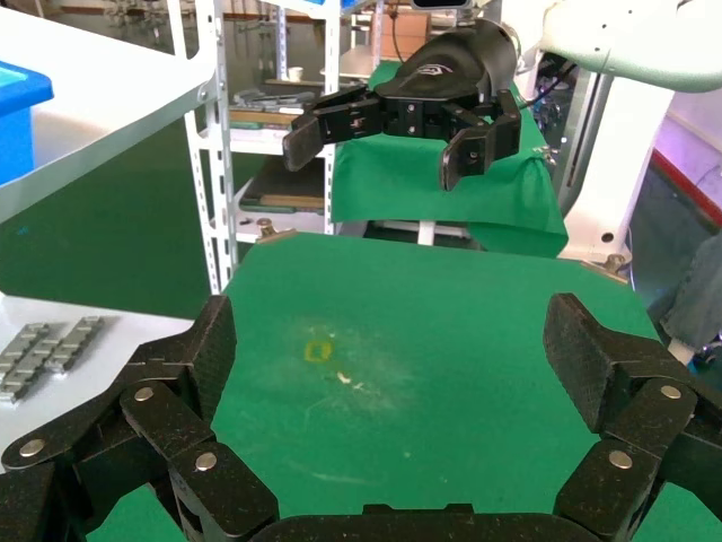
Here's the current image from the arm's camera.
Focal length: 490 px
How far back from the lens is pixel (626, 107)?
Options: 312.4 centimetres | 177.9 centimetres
177.9 centimetres
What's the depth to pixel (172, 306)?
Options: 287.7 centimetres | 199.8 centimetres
199.8 centimetres
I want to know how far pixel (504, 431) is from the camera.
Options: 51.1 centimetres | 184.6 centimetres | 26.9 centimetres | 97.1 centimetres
51.1 centimetres
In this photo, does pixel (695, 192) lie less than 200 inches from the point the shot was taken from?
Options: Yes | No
Yes
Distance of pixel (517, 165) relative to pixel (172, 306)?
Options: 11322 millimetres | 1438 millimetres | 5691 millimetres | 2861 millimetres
1438 millimetres
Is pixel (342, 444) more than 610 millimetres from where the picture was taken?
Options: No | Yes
No
